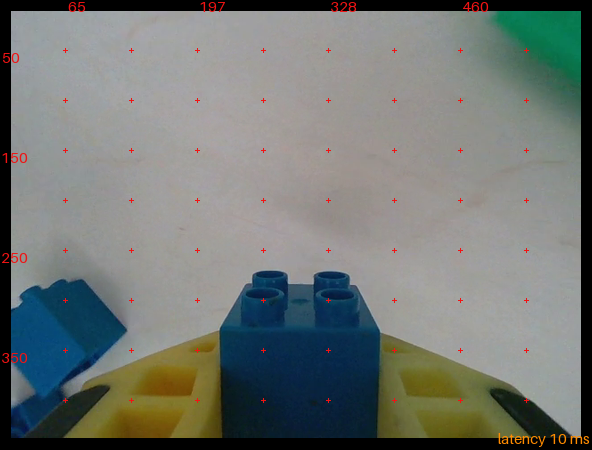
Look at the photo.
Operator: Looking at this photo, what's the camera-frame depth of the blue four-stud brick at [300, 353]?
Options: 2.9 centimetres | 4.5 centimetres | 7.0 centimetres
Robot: 7.0 centimetres
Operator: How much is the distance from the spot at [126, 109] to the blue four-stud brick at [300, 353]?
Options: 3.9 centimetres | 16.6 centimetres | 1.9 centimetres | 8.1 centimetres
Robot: 16.6 centimetres
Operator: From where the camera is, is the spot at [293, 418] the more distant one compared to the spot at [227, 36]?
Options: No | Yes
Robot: No
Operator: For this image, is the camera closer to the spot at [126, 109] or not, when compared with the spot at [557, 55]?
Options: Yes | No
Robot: No
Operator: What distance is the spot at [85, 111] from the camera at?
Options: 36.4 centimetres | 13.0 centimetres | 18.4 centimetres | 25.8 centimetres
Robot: 18.4 centimetres
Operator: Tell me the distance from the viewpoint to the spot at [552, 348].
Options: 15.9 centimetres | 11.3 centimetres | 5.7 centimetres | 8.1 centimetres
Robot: 15.9 centimetres
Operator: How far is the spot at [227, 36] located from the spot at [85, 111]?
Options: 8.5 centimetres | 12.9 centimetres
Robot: 8.5 centimetres
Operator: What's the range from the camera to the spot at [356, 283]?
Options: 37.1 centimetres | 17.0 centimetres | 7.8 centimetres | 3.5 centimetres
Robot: 17.0 centimetres
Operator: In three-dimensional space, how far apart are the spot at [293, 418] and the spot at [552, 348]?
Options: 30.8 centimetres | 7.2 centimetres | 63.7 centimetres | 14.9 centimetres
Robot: 14.9 centimetres
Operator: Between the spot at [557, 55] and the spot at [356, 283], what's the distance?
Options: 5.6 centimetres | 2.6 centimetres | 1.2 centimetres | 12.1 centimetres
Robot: 12.1 centimetres
